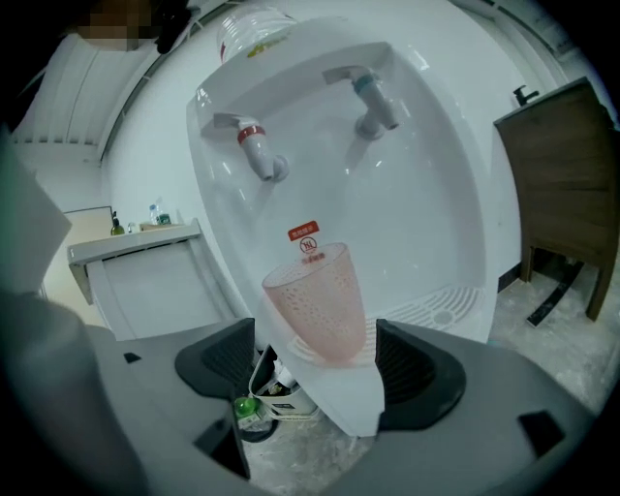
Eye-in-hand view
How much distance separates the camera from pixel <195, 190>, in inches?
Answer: It's 18.9 inches away.
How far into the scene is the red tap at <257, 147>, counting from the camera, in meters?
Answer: Close to 0.098 meters.
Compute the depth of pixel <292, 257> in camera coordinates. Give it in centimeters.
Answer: I'd estimate 16.1 centimeters.
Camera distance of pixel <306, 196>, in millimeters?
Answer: 148 millimeters or so.
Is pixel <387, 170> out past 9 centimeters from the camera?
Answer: Yes.
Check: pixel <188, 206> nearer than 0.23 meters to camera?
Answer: No.
